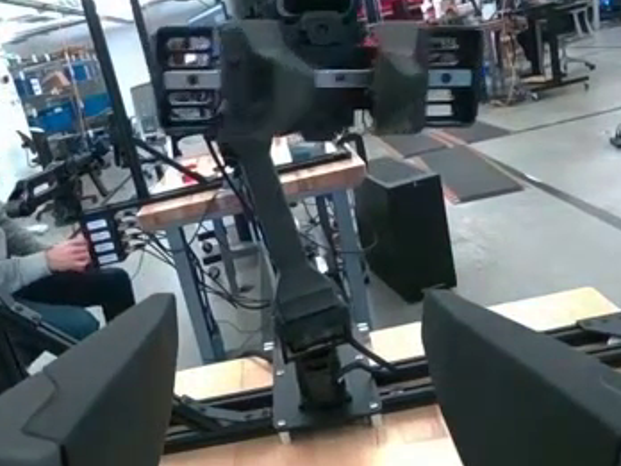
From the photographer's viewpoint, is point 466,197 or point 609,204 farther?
point 466,197

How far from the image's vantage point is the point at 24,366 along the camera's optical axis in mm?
650

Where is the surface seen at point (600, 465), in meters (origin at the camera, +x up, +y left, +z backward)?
(-0.025, -0.031, -0.065)

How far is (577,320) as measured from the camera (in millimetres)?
750

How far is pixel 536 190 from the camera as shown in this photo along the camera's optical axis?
3.675m

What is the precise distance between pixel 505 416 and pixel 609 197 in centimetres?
362.2

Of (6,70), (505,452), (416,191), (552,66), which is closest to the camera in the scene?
(505,452)

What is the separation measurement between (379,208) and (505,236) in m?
0.877

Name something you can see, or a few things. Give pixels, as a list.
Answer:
- person (15, 272)

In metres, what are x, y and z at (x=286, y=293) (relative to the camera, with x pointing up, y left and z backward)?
(-0.068, 0.029, -0.652)

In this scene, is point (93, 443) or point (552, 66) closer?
point (93, 443)

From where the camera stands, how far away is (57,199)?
6.240 feet

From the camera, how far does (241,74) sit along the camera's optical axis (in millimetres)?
319

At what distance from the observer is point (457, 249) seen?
3070 mm

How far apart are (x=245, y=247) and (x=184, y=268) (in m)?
1.153

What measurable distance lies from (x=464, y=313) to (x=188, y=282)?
196.8cm

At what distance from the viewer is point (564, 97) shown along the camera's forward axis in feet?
19.082

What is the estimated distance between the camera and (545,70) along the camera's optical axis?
20.153 ft
